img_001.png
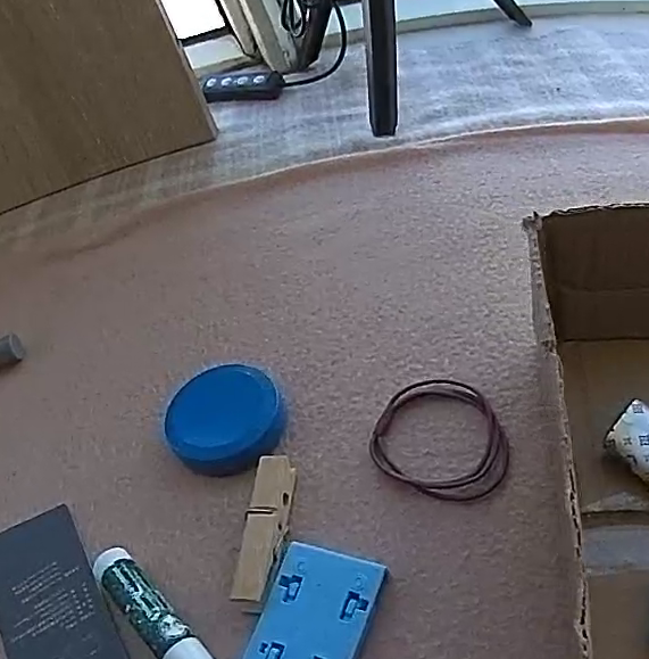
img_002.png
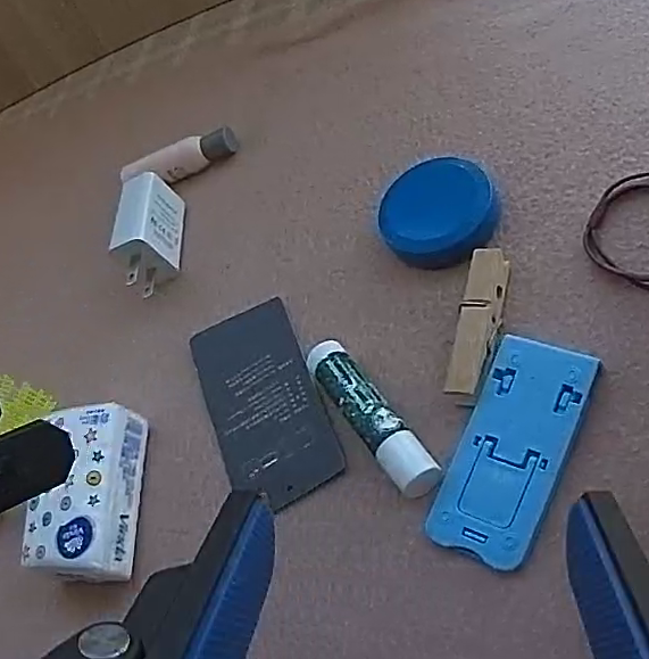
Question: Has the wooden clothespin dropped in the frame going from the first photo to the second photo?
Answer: No.

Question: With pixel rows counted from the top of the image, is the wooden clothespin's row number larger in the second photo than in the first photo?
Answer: No.

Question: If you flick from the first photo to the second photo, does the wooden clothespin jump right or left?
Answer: Right.

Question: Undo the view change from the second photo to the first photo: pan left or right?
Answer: Left.

